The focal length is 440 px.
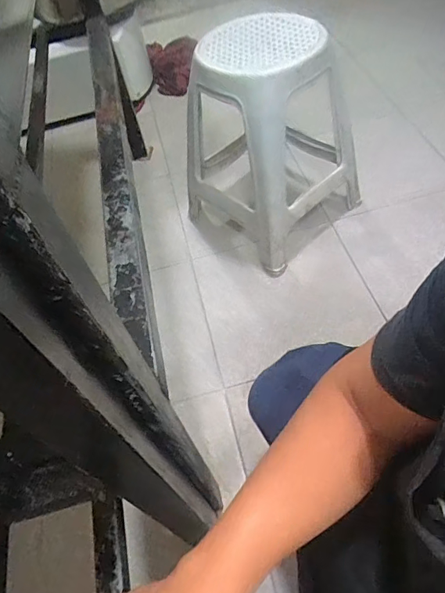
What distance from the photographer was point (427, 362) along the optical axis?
31.7 cm

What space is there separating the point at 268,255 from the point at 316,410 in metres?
0.69

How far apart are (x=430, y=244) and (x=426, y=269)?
2.98 inches

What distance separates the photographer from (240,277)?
44.01 inches

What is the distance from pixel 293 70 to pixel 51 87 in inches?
45.31

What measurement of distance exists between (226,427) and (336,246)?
52.6 cm

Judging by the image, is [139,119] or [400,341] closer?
[400,341]

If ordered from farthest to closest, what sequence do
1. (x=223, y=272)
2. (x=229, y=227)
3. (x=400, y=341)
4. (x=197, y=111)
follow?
(x=229, y=227), (x=223, y=272), (x=197, y=111), (x=400, y=341)

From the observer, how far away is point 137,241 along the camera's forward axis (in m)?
0.65

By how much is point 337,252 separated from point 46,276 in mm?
936

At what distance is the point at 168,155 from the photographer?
1.43m

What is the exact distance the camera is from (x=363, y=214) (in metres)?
1.20

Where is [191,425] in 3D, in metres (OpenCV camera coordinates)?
(-0.064, 0.264, 0.907)

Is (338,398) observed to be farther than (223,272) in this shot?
No

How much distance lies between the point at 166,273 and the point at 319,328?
41.5cm

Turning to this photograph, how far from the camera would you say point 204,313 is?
1.08m

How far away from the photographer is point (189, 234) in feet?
4.04

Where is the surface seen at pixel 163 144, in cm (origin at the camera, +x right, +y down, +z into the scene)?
(-19.7, -50.9, 148.4)

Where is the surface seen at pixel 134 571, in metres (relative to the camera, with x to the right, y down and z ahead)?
(-0.152, 0.476, 0.766)

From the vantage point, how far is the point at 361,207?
122.4 centimetres

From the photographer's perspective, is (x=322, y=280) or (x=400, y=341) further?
(x=322, y=280)

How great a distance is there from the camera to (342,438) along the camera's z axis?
0.40 meters

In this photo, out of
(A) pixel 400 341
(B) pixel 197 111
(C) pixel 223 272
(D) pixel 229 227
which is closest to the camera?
(A) pixel 400 341
